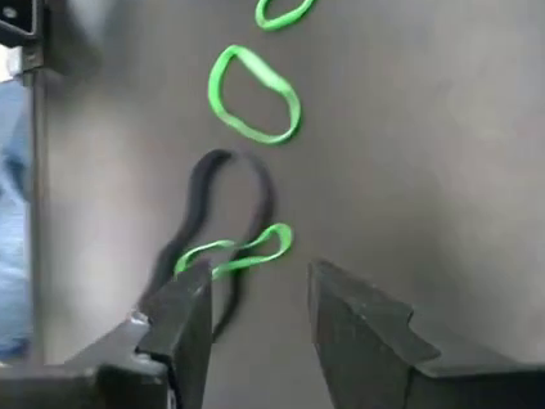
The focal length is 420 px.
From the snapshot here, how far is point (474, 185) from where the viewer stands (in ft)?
0.727

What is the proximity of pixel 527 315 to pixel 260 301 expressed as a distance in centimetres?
13.5

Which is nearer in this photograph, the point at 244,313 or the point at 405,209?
the point at 405,209

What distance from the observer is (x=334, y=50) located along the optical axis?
0.249 meters

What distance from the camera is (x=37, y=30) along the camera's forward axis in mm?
315

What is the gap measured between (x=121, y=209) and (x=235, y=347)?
12.8 cm

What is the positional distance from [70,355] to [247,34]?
26.7cm

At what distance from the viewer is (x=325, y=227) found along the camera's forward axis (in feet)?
0.804

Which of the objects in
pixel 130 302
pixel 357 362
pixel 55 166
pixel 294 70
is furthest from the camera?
pixel 55 166

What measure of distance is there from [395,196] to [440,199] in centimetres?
2.2

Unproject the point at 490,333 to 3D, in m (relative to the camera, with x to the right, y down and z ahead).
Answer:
(0.105, 0.063, 0.215)

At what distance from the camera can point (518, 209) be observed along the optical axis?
0.215 m

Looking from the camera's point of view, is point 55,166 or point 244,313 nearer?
point 244,313

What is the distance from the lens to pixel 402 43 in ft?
0.775

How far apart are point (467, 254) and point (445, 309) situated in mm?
30

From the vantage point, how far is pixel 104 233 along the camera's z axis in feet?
0.986

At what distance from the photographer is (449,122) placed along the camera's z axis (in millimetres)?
227

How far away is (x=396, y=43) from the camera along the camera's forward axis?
0.779ft

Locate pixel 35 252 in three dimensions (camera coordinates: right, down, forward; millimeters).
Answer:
(-191, 39, 317)

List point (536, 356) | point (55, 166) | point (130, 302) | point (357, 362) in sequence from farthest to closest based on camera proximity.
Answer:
point (55, 166) → point (130, 302) → point (536, 356) → point (357, 362)

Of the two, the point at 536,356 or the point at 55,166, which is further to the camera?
the point at 55,166

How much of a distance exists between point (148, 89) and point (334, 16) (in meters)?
0.136

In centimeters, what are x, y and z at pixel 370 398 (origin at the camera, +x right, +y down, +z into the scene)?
(1.7, 3.4, 7.6)
